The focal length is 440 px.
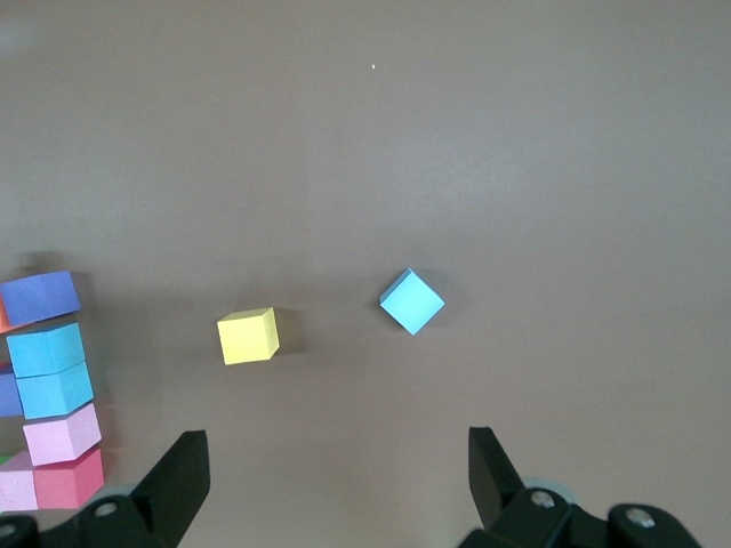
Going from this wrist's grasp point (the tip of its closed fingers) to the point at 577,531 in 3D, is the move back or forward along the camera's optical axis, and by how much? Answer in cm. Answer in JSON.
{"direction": "back", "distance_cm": 6.5}

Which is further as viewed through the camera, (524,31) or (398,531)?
(398,531)

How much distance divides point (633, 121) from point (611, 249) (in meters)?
0.17

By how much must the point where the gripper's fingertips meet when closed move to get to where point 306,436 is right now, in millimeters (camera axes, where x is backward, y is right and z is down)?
(-503, -82, 184)

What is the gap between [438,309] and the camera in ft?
1.90

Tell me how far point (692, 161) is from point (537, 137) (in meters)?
0.21

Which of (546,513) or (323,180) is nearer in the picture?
(546,513)

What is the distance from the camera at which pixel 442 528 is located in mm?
678

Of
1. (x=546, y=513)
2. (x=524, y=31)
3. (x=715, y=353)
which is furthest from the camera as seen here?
(x=715, y=353)

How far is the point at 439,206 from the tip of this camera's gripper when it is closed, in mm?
489

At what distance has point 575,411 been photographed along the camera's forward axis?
2.116 feet

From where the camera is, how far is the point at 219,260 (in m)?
0.64

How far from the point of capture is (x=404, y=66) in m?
0.59

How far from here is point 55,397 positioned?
609mm

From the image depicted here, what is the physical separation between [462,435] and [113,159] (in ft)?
2.12

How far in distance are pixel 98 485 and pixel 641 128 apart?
942mm

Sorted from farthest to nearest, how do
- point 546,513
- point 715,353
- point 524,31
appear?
point 715,353, point 524,31, point 546,513

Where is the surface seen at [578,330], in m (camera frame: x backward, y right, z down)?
(-0.629, 0.300, 0.078)

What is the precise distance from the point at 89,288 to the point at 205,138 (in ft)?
0.92

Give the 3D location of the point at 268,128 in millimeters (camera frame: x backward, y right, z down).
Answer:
(-609, -137, -204)

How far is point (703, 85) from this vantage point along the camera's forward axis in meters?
0.58

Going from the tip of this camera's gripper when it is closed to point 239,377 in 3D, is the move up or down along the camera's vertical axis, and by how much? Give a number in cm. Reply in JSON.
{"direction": "down", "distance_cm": 9.2}

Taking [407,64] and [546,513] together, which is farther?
[407,64]

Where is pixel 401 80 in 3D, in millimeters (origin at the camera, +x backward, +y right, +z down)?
(-594, 45, -264)

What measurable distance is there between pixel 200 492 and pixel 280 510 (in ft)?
2.04

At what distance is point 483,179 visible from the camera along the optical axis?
0.61 metres

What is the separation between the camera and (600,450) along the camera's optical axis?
0.65m
